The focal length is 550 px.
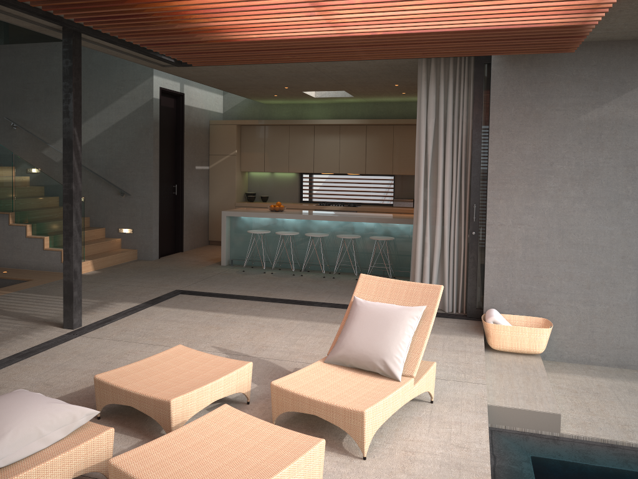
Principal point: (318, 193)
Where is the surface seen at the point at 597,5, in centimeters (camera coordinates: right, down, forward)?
(189, -127, 374)

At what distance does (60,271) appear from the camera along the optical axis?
27.1 ft

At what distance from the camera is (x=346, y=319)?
406 cm

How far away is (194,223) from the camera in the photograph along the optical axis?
10.8 metres

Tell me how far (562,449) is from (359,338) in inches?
65.6

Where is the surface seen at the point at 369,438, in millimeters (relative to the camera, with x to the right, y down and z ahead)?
(292, 1405, 3163)

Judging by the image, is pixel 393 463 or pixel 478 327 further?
pixel 478 327

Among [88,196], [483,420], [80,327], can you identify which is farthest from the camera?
[88,196]

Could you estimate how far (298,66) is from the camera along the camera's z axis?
23.5ft

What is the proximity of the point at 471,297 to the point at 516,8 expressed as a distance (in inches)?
133

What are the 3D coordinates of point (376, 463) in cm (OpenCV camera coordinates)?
(33, 152, 311)

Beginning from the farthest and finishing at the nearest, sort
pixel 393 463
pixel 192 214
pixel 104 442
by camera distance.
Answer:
pixel 192 214 → pixel 393 463 → pixel 104 442

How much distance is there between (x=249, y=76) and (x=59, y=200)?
3437 millimetres

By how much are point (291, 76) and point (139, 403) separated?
18.2 ft

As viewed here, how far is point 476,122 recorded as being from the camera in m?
6.03

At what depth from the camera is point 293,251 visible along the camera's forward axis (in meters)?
8.50

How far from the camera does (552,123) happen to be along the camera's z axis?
5628mm

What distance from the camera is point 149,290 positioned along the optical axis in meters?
7.16

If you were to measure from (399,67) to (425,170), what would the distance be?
58.8 inches

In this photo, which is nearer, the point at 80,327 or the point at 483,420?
the point at 483,420

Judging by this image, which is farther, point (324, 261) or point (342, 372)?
point (324, 261)

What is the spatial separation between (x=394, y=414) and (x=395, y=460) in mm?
596

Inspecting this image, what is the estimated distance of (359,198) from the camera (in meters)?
11.3
